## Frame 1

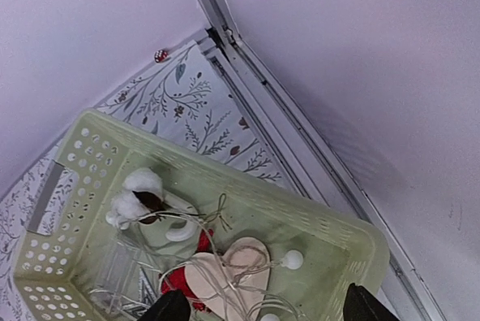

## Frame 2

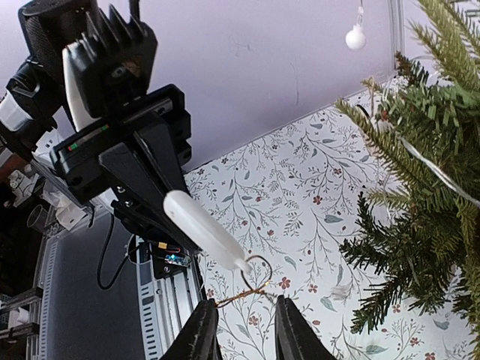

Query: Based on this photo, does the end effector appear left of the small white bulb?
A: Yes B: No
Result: A
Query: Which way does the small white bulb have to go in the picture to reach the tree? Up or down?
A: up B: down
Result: B
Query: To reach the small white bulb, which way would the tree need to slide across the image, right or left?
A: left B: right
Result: A
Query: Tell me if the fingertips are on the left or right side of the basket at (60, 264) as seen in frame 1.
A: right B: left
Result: A
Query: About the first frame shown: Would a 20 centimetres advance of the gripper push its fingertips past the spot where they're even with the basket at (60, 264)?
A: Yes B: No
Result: A
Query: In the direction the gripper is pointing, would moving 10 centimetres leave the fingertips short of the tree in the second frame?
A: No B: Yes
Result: A
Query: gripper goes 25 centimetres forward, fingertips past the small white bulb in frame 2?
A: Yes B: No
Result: A
